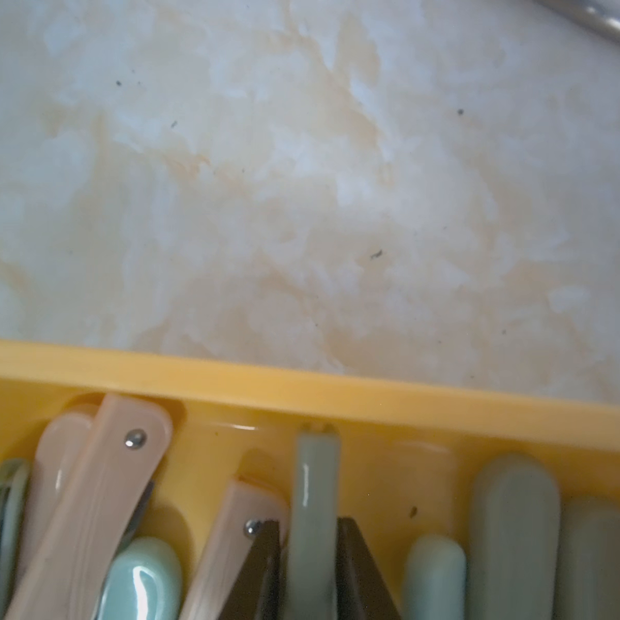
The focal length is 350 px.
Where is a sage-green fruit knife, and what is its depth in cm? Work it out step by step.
Location: (312, 483)
Endpoints: (290, 525), (336, 526)
Span in pixels = sqrt((336 - 290)**2 + (526 - 525)**2) = 46 px
Physical span ~ 1.0 cm
Distance = focal length * physical span / span in pixels = 350 * 1.0 / 46 = 7.6 cm
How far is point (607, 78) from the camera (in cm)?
11.7
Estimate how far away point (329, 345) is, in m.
0.12
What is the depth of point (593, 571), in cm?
9.2
